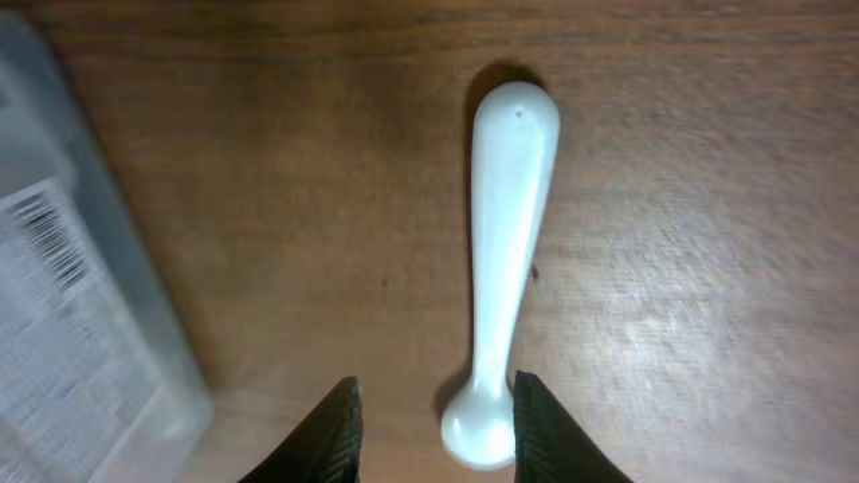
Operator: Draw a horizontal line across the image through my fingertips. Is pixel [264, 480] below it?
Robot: Yep.
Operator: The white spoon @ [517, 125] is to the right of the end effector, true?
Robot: Yep
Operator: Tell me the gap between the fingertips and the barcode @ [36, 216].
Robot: 110 millimetres away.
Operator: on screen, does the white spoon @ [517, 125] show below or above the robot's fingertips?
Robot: The white spoon @ [517, 125] appears above the robot's fingertips in the picture.
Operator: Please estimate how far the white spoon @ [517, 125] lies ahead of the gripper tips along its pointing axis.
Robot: It's 39 millimetres.
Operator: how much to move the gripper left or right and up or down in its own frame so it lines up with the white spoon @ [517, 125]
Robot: Shift 23 millimetres to the right and 52 millimetres up.
